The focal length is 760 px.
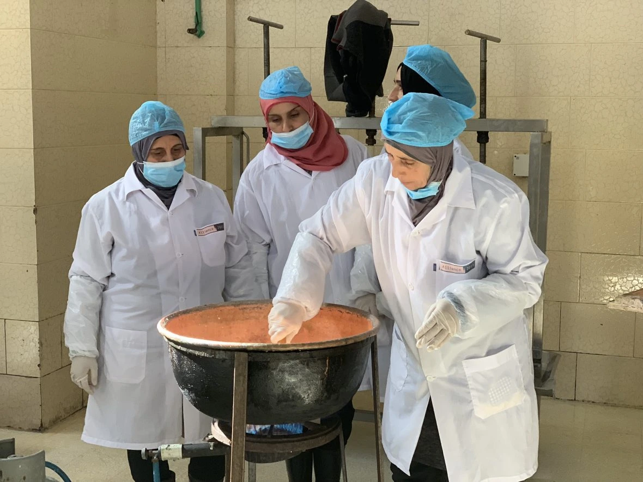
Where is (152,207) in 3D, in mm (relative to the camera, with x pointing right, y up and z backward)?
(-486, 96, -2186)

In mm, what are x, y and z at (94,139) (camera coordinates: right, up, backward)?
(-992, 445, -3314)

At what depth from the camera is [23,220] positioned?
301cm

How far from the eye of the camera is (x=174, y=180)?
2.19 meters

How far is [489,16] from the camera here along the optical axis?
10.8 feet

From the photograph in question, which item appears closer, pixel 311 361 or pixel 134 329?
pixel 311 361

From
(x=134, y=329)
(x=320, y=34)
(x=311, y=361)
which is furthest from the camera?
(x=320, y=34)

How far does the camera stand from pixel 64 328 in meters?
2.16

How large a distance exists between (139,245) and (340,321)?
26.4 inches

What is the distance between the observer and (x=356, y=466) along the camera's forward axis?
9.43 feet

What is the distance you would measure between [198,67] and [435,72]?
5.74 ft

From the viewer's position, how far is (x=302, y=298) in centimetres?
175

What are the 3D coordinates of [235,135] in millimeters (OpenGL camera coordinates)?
(-349, 430, -3084)

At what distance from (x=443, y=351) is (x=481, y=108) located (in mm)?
1390

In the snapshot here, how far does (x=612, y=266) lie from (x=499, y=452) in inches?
72.1

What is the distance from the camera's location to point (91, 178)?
331 cm

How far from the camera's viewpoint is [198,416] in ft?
7.29

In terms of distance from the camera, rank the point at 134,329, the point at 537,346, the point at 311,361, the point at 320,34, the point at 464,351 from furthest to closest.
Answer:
the point at 320,34 > the point at 537,346 > the point at 134,329 > the point at 464,351 > the point at 311,361

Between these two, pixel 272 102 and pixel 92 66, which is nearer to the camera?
pixel 272 102

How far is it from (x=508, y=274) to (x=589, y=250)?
1.82m

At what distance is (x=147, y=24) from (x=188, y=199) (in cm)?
168

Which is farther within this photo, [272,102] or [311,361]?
[272,102]

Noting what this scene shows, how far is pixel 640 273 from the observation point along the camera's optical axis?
130 inches
